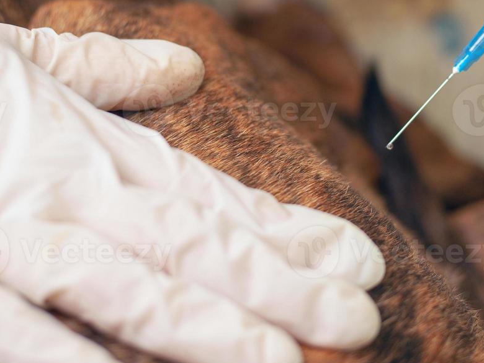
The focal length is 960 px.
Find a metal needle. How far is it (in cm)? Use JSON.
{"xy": [420, 110], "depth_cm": 25.0}
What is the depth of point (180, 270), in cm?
19.1
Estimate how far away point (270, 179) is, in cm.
21.3
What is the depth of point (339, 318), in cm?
18.7
